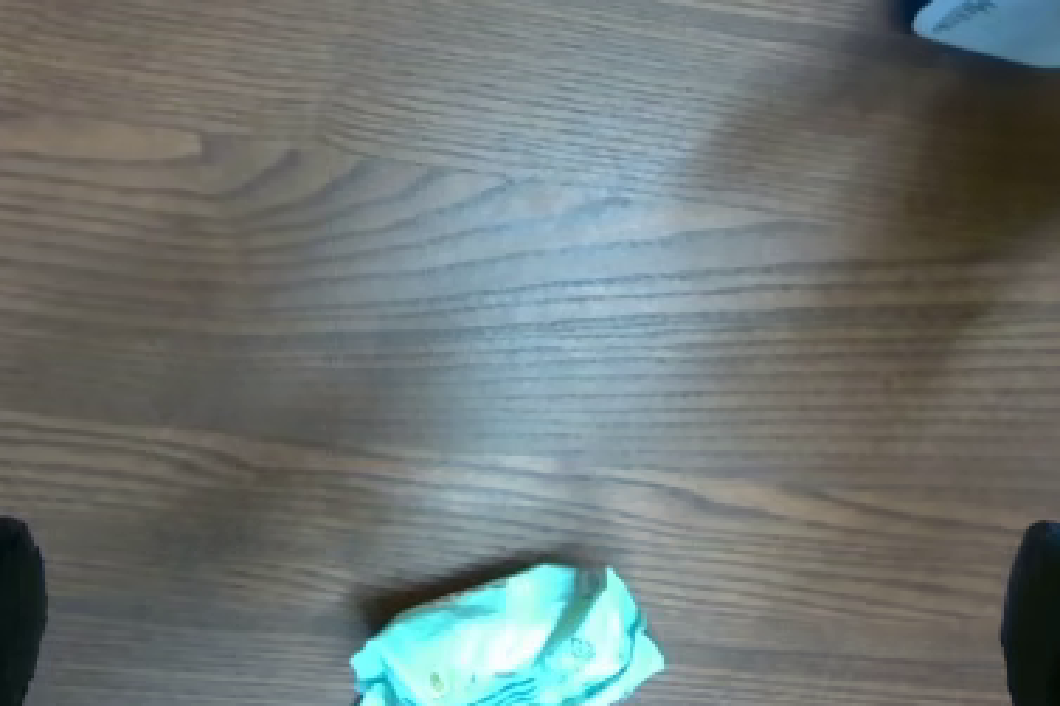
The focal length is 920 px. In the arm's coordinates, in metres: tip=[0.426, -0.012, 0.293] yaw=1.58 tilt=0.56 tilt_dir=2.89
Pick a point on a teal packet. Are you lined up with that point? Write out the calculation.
Teal packet: at (501, 659)
Where the gripper would land: (395, 387)
Gap right in the picture ≈ 0.041 m
Gap up in the picture ≈ -0.100 m
Picture right, in the arm's axes = (cos(yaw), sin(yaw)) = (cos(1.58), sin(1.58)) = (-0.009, 1.000)
Picture up, in the arm's axes = (-sin(yaw), cos(yaw)) = (-1.000, -0.009)
Move = gap right × picture right + gap up × picture up = 0.041 × (-0.009, 1.000) + (-0.100) × (-1.000, -0.009) = (0.100, 0.042) m
Goal = tip + move = (0.426, -0.012) + (0.100, 0.042) = (0.526, 0.030) m
Length of the move = √(0.100² + 0.042²) = 0.108 m
Lined up (within 0.02 m)? 0.108 ≥ 0.02, so no
